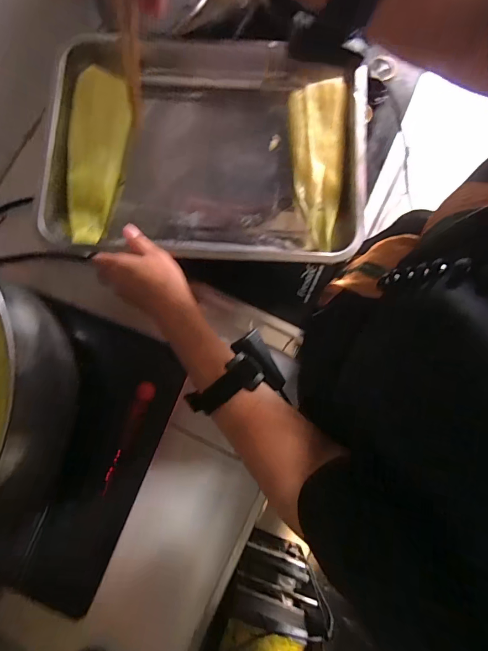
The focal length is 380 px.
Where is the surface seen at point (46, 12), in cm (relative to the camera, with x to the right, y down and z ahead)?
(-29.3, -46.3, 56.5)

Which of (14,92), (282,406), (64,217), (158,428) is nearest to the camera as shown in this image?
(282,406)

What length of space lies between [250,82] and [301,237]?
22.5cm

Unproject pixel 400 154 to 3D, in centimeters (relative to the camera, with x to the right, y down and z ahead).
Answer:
(21.9, -23.8, 53.2)

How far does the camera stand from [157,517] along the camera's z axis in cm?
52.9

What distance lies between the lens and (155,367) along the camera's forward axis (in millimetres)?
520

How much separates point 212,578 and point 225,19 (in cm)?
72.8

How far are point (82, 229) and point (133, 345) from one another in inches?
6.32

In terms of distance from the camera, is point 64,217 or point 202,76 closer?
point 64,217

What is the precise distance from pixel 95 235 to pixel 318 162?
29.2 cm

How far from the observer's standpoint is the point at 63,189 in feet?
1.521

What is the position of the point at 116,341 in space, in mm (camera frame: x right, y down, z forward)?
(-170, 22, 509)

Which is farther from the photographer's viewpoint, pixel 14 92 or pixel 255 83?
pixel 14 92

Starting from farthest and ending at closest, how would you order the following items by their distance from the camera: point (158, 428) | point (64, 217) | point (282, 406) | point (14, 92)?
point (14, 92), point (158, 428), point (64, 217), point (282, 406)

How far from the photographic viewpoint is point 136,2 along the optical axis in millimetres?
318

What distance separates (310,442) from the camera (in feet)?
1.116

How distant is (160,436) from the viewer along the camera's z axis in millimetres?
510

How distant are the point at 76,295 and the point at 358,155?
420 millimetres

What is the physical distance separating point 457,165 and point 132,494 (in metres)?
0.670

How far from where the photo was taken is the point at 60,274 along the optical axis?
552 millimetres

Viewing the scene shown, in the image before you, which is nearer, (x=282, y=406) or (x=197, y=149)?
(x=282, y=406)

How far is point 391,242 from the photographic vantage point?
37.8cm

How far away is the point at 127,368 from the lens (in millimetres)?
508
